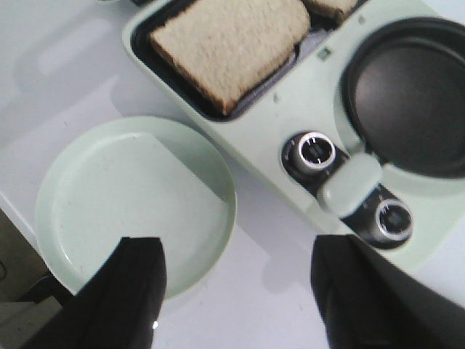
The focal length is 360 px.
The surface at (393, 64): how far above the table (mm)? It's 59 mm up.
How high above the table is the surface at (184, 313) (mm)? Its height is 0 mm.
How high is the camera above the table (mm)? It's 360 mm up.
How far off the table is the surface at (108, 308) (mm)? It's 268 mm up.
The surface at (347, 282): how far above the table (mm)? Its height is 266 mm.
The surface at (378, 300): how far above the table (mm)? It's 272 mm up.
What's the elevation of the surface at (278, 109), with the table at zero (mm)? It's 60 mm up.
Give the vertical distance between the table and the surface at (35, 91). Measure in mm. It's 0 mm up.
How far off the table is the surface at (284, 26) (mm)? It's 71 mm up.
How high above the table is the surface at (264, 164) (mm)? Its height is 60 mm.
